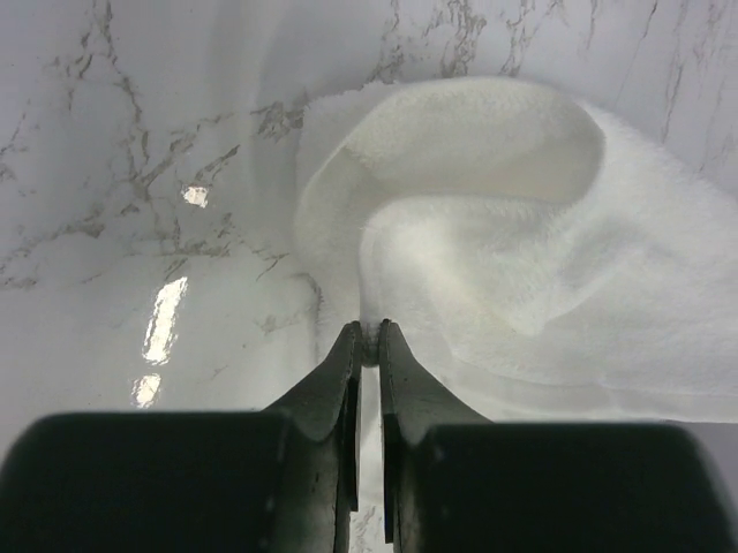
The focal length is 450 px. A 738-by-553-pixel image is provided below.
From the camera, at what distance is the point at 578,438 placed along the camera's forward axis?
3.3cm

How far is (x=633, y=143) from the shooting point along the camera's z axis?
27.1 cm

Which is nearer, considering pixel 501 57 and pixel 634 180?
pixel 501 57

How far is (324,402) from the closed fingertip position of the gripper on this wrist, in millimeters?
66

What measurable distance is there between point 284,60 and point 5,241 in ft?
0.346

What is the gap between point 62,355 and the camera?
0.149 metres

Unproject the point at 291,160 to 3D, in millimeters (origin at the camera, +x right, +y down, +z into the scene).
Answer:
(-33, -46, 175)

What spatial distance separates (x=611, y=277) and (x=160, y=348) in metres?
0.263

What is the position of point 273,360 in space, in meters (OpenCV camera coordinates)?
(-0.045, 0.037, 0.202)

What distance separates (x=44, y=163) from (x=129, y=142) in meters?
0.024

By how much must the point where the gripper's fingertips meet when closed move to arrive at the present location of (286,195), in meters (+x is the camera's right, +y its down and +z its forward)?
(-0.034, -0.052, 0.030)

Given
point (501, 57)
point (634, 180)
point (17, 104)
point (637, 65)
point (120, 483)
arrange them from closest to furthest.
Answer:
point (120, 483) → point (17, 104) → point (501, 57) → point (634, 180) → point (637, 65)

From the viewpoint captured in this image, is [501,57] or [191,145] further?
[501,57]

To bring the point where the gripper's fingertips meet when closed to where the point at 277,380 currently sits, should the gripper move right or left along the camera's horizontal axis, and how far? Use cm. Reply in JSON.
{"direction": "left", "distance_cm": 4.3}

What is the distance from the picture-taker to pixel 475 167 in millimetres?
223

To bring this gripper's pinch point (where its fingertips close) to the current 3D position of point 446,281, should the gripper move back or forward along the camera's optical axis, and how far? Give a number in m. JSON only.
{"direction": "forward", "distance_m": 0.075}

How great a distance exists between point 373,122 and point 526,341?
0.524 feet

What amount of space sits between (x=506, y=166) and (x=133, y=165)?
17.0cm

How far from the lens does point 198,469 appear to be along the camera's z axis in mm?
32

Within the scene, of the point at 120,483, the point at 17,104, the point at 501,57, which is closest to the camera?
the point at 120,483

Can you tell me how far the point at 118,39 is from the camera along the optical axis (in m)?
0.130

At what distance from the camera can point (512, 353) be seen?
0.267m

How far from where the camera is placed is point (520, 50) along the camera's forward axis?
232mm

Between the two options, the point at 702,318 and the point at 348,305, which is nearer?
the point at 348,305

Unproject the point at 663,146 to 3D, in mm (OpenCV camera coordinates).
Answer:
(239, -109, 370)

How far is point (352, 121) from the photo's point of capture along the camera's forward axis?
18.0cm

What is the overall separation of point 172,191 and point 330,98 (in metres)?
0.070
